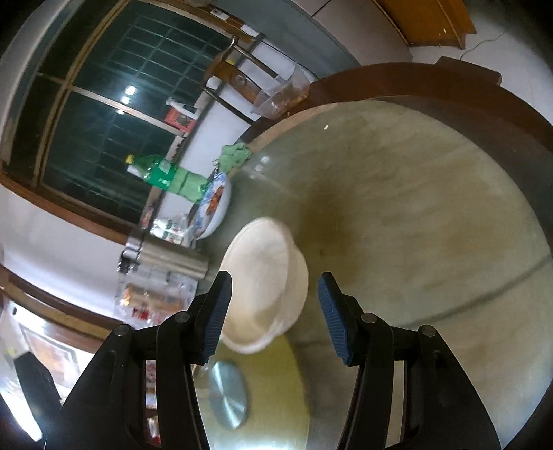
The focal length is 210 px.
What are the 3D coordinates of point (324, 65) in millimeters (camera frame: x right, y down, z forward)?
(337, -1060, 1100)

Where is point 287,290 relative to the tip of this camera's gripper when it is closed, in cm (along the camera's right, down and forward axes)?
(1.0, 1.7, 4.1)

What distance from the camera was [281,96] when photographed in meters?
0.431

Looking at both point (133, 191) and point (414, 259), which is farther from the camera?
point (133, 191)

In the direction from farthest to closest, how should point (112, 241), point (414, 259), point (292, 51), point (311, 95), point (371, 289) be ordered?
point (112, 241) > point (292, 51) > point (311, 95) > point (371, 289) > point (414, 259)

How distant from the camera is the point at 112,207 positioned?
1323 millimetres

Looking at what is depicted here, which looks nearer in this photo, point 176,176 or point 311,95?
point 311,95

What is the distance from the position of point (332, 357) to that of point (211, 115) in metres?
1.436

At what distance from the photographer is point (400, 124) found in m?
0.205

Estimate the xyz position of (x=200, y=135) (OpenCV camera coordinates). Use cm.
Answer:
(-49.3, -60.2, 127.6)

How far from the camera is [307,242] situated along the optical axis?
0.867 ft

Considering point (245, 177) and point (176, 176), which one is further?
point (176, 176)

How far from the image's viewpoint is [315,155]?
12.29 inches

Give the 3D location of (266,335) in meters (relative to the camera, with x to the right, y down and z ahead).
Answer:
(-0.006, 0.095, 0.167)

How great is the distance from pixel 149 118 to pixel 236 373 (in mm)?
1508

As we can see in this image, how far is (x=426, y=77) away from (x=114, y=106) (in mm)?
1633

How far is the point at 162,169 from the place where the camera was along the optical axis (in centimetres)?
61.3

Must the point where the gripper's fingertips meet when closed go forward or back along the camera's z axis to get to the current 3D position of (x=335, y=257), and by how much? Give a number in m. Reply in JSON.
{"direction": "forward", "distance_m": 0.094}

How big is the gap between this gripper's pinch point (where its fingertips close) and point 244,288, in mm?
149

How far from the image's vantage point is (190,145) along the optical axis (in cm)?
128.8

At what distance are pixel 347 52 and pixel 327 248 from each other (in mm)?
1189

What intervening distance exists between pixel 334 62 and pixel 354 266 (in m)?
1.359

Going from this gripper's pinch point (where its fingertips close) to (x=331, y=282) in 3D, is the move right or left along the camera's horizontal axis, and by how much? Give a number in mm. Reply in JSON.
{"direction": "right", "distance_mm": 28}

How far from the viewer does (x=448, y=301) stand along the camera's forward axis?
0.117 m

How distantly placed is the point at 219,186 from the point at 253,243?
0.985ft

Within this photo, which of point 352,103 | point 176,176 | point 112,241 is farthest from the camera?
point 112,241

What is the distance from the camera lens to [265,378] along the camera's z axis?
0.213 meters
